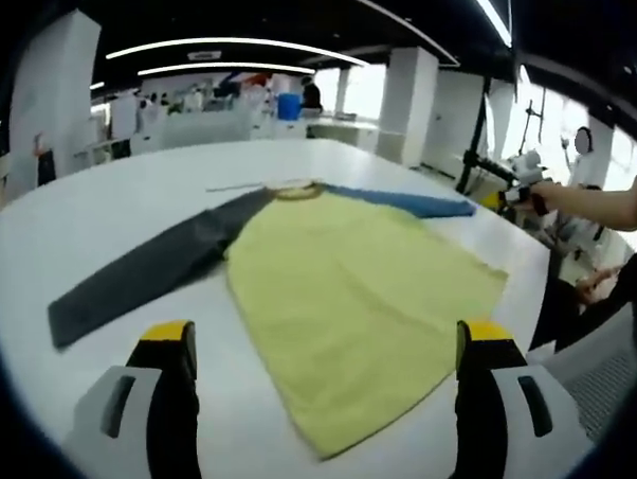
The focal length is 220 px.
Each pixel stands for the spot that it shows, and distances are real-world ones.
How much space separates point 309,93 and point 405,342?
4635 mm

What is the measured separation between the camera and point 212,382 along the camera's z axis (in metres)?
0.141

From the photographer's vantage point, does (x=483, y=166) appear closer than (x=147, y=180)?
No

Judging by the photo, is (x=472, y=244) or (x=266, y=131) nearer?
(x=472, y=244)

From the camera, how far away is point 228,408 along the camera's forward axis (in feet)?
0.410

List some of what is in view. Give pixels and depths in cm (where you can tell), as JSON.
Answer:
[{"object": "blue sleeve", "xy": [400, 200], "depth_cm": 49.2}, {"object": "dark grey sleeve", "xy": [146, 271], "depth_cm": 22.3}, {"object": "white table", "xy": [104, 197]}]

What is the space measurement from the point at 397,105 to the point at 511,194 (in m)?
4.245

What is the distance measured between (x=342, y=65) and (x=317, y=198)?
639.5 cm

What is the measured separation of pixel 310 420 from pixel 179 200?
17.38 inches

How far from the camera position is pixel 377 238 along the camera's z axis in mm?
343

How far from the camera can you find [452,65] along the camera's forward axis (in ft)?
10.007

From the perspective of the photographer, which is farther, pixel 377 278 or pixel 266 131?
pixel 266 131

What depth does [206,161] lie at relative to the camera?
0.646 m

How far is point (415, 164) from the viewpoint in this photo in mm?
4083

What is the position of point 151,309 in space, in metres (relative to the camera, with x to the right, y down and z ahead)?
(-0.178, 0.077, 0.183)

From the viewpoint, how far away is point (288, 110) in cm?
238.2

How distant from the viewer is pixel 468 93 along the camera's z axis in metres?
3.129

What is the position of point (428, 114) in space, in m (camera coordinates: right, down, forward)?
(2.185, -2.471, 3.608)
